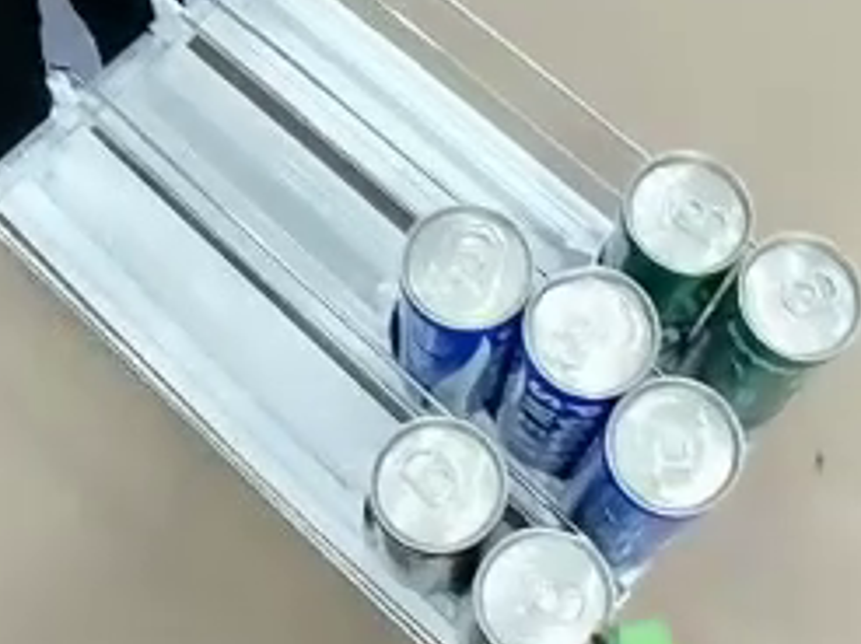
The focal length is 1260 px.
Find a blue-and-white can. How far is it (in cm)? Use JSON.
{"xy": [589, 323], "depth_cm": 45.8}
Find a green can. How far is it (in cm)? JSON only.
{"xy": [792, 309], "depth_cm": 45.1}
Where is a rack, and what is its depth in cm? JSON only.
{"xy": [218, 201], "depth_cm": 64.0}
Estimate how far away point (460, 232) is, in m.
0.479
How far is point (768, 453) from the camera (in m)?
0.572
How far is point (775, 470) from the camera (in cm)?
56.9
